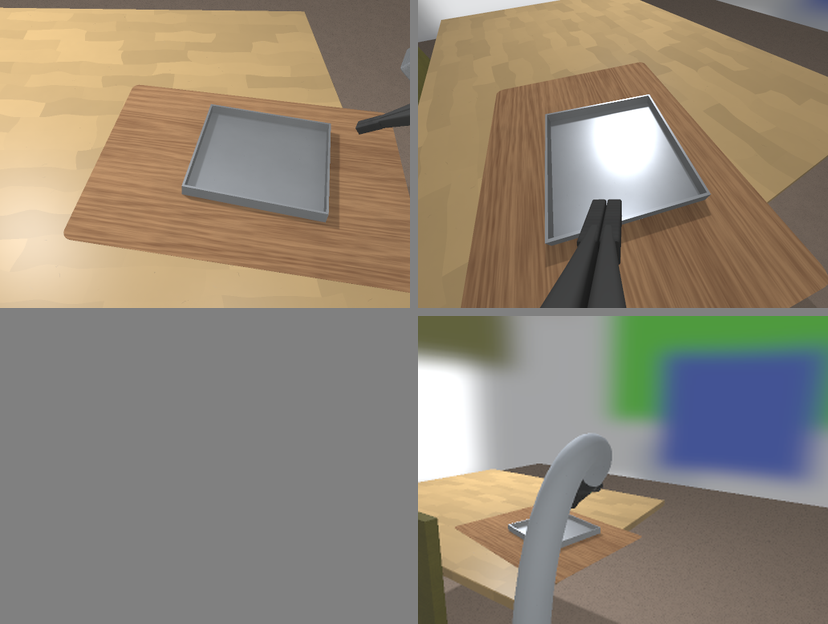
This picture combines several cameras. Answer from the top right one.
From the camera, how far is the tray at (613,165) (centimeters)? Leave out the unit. 28.7
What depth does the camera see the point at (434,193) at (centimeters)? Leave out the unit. 26.7
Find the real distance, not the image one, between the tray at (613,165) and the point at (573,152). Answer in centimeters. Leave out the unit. 8.1
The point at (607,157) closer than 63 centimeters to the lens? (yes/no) yes
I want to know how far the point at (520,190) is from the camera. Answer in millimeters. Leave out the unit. 266
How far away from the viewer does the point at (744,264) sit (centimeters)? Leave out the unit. 20.3
